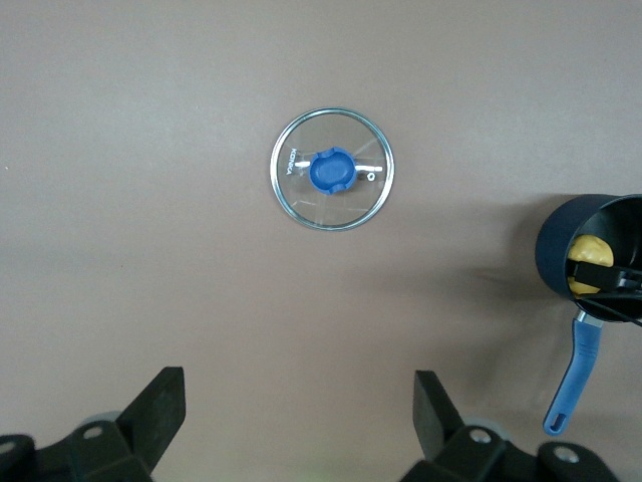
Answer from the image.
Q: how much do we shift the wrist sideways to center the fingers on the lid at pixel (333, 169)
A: 22 millimeters to the right, roughly.
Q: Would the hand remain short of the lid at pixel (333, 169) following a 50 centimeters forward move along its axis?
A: No.
